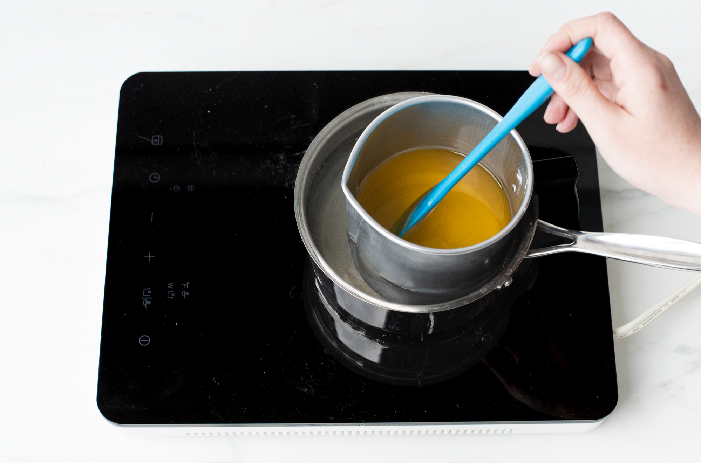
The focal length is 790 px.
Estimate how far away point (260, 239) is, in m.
0.531
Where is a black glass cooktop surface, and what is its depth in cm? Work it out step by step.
Pixel: (255, 257)
Edges: (111, 229), (609, 316)
Size in pixels = √((609 - 111)² + (316 - 229)²) = 506 px
Actual size ≈ 33.3 cm
Distance = focal length × actual size / size in pixels = 790 × 33.3 / 506 = 52.0 cm
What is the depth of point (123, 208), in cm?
53.9
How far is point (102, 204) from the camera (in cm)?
57.0
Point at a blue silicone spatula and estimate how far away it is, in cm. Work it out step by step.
Pixel: (483, 145)
Edges: (395, 234), (590, 40)
Size in pixels = √((590 - 395)² + (234 - 40)²) = 275 px
Actual size ≈ 15.3 cm
Distance = focal length × actual size / size in pixels = 790 × 15.3 / 275 = 44.0 cm
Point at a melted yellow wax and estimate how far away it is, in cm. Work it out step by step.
Pixel: (450, 213)
Edges: (364, 181), (510, 218)
Size in pixels = √((510 - 364)² + (218 - 181)²) = 151 px
Actual size ≈ 9.5 cm
Distance = focal length × actual size / size in pixels = 790 × 9.5 / 151 = 49.7 cm
